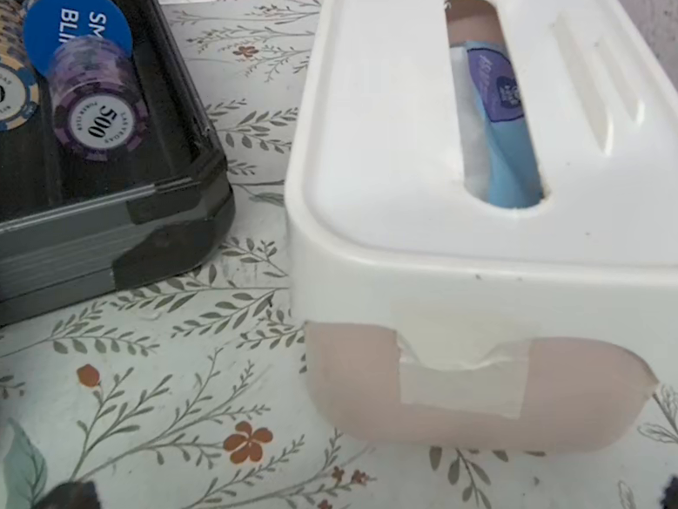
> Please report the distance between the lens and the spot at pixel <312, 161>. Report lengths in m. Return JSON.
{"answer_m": 0.162}
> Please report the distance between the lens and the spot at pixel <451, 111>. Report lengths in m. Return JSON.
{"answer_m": 0.184}
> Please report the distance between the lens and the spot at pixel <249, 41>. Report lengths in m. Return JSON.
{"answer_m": 0.381}
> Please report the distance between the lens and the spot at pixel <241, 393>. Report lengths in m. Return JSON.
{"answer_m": 0.216}
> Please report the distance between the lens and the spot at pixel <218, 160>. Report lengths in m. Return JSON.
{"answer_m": 0.221}
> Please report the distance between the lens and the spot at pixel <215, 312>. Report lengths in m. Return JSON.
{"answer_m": 0.240}
